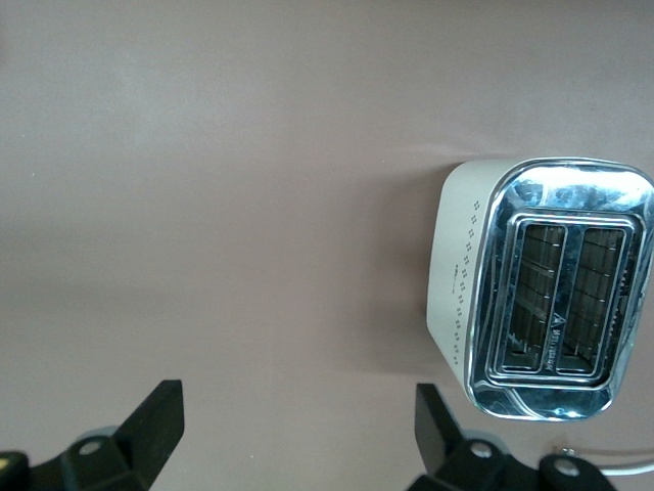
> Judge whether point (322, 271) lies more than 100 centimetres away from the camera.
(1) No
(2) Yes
1
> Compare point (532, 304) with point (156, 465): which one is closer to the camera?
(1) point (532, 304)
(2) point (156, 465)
2
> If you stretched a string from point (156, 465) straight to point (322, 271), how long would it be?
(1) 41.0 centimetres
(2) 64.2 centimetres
1
